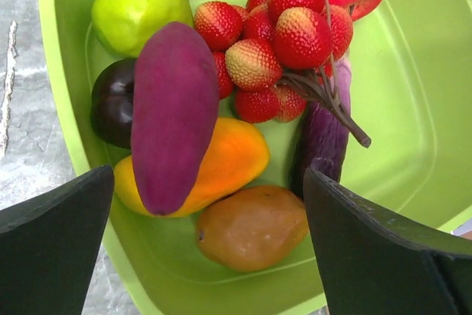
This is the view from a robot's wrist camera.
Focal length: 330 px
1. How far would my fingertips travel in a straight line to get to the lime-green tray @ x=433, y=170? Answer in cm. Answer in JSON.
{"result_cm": 28.6}
